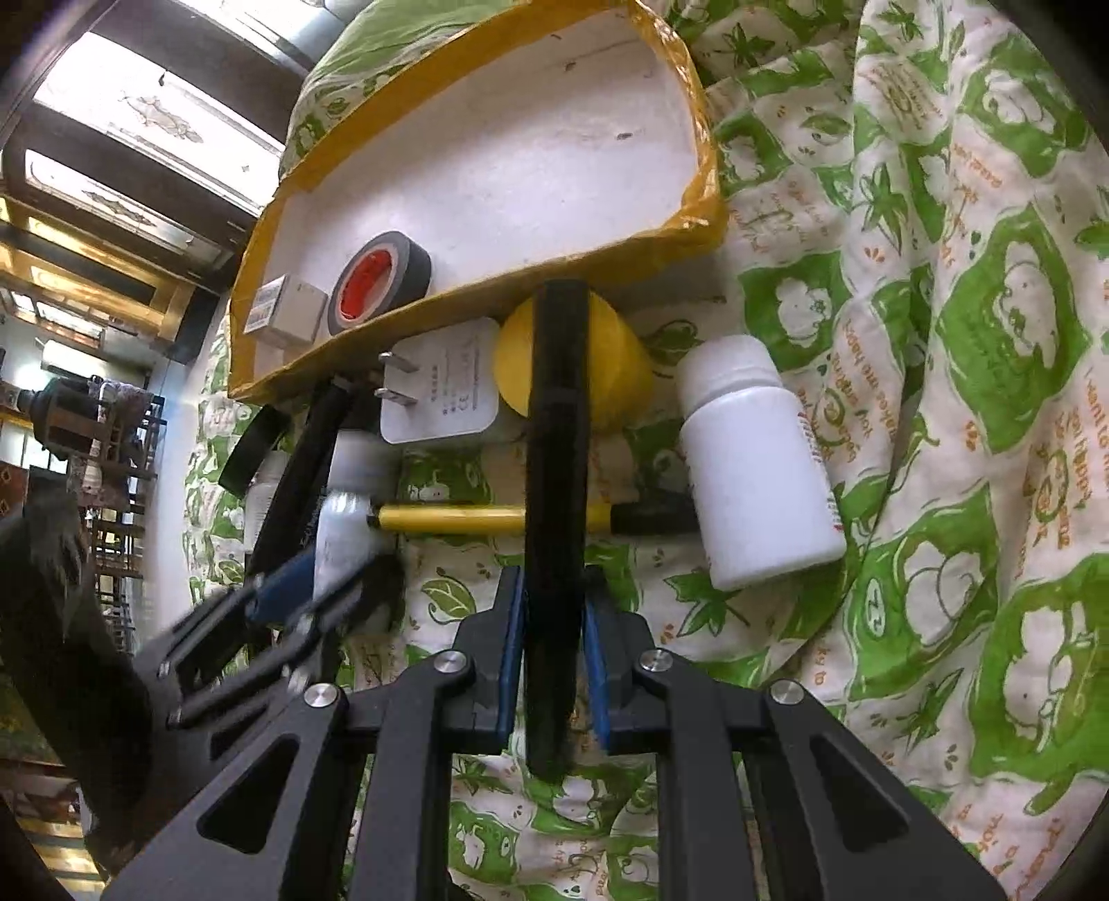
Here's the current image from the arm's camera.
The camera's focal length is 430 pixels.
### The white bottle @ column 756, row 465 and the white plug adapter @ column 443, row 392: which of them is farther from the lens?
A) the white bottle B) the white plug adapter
B)

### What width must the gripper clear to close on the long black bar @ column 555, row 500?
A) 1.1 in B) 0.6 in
B)

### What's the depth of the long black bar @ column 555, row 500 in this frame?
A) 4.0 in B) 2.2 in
A)

